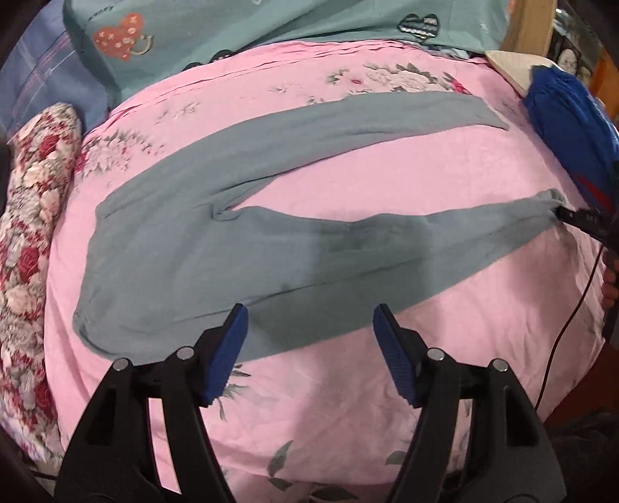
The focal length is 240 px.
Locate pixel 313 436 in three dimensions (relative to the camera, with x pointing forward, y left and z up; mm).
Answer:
(144, -3, -150)

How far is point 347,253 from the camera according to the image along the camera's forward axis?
21.2cm

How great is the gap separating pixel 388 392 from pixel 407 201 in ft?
0.615

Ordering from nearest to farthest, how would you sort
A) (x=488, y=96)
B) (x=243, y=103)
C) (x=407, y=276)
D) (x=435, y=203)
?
1. (x=407, y=276)
2. (x=435, y=203)
3. (x=243, y=103)
4. (x=488, y=96)

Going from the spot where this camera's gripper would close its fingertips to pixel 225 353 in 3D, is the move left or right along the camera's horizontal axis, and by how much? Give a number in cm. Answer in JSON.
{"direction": "left", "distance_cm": 3.3}

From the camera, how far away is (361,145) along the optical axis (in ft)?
0.908

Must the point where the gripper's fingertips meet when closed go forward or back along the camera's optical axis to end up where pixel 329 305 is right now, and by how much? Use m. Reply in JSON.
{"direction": "forward", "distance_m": 0.062}

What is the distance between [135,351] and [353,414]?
0.222 meters

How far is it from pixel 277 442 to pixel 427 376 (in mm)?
153

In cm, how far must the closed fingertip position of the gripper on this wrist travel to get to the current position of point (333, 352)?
7.1

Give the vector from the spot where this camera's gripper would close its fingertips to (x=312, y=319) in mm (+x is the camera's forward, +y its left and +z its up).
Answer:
(58, -2, -25)

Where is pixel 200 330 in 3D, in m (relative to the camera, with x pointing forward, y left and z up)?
(0.193, 0.101, -0.077)

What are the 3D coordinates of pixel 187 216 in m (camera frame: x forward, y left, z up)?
(0.246, 0.140, 0.034)

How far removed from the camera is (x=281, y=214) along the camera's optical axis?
0.236m

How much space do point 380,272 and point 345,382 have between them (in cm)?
9.8

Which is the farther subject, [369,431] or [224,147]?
[224,147]

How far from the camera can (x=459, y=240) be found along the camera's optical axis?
0.209 meters

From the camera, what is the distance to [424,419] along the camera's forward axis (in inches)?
1.76

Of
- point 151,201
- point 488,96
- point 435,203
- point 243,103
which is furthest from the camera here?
point 488,96

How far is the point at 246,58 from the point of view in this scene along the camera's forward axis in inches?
15.37

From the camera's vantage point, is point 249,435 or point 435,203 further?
point 435,203

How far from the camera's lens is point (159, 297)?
0.681 feet

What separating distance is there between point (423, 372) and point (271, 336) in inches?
5.62

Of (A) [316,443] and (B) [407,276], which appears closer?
(A) [316,443]

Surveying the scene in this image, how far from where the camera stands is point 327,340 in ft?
0.596

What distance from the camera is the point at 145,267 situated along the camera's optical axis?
0.728 ft

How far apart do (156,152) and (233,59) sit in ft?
0.946
